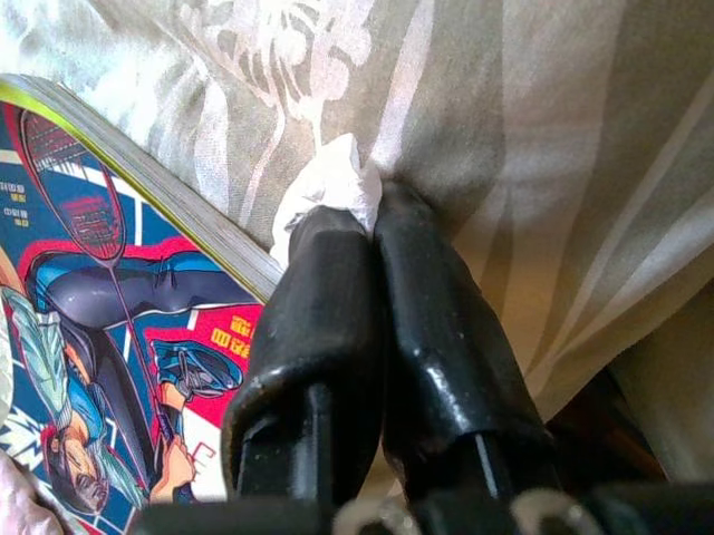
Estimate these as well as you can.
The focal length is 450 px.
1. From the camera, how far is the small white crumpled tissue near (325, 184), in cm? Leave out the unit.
9.3
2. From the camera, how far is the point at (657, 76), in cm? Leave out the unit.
7.1
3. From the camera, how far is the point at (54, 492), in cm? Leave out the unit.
23.8
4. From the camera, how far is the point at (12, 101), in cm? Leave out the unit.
13.5
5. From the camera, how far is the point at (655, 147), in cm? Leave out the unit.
8.0
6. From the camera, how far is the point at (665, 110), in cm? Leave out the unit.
7.5
